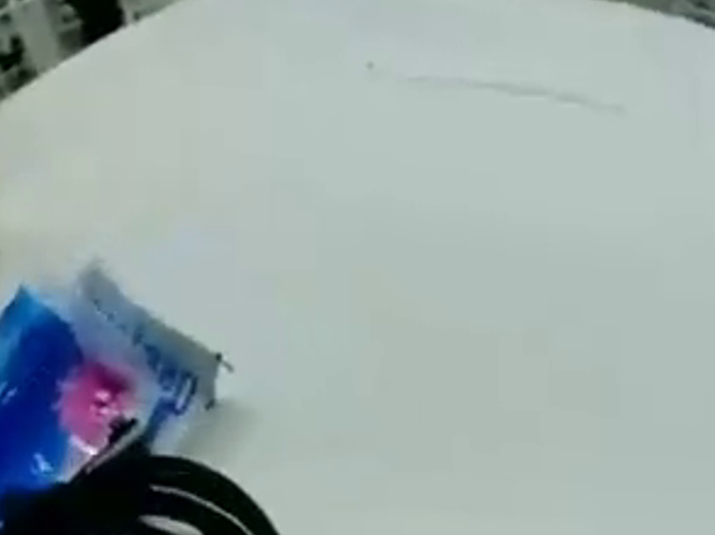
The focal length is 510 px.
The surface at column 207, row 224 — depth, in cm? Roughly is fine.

Approximately 27 centimetres.

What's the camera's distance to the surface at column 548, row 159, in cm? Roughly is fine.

Approximately 31 centimetres.

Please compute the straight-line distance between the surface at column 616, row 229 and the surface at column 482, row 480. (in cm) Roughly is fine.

Approximately 16 centimetres.

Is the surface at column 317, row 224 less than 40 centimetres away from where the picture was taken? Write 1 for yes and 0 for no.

1

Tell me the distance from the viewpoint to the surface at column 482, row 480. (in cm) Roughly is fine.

Approximately 15 centimetres.

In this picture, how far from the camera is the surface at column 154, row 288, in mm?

Approximately 230 millimetres.

